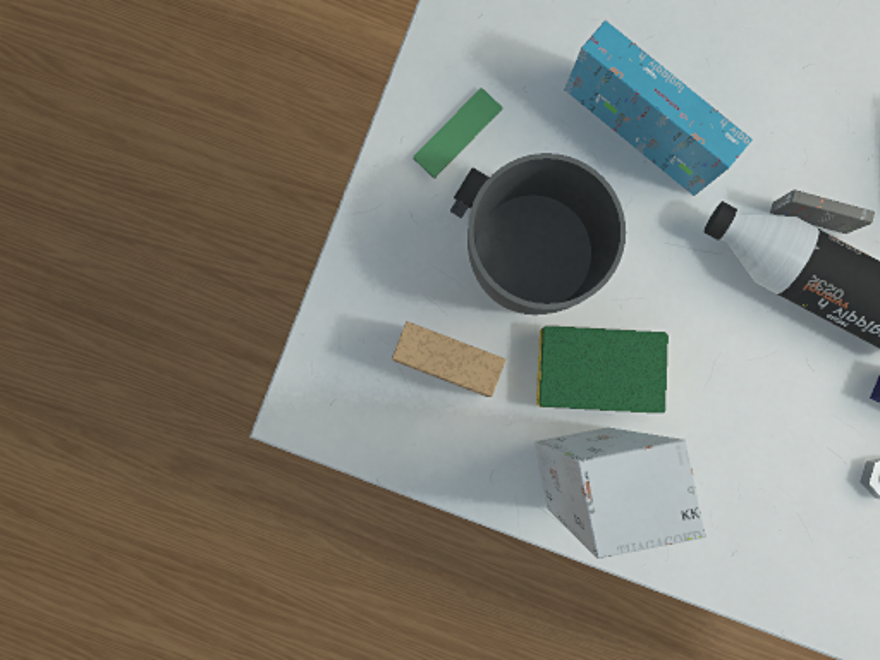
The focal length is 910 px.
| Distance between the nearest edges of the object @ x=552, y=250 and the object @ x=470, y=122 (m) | 0.052 |
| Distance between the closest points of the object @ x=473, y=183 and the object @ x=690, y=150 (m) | 0.104 |
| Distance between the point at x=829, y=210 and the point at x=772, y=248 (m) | 0.060 |
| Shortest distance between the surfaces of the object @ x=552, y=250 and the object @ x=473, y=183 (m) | 0.011 |
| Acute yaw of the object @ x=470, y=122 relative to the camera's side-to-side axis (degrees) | 46 |
